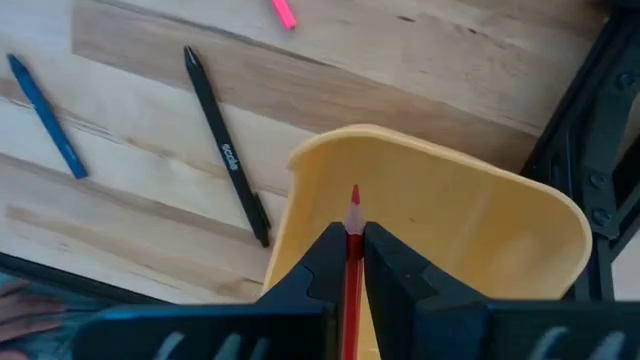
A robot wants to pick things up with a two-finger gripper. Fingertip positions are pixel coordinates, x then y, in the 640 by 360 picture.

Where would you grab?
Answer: [[211, 162], [253, 151]]

